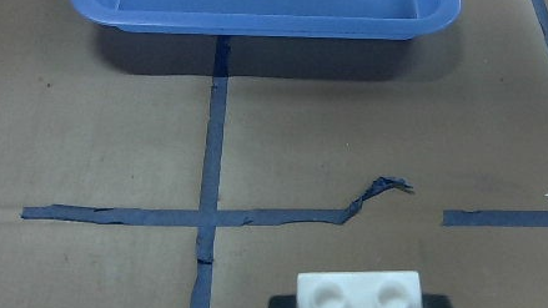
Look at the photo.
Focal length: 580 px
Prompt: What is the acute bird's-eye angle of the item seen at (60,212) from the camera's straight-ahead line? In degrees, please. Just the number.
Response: 86

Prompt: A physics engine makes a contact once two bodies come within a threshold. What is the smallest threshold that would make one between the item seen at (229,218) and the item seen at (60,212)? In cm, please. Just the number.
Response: 1

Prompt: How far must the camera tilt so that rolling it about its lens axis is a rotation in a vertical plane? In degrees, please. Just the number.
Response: 57

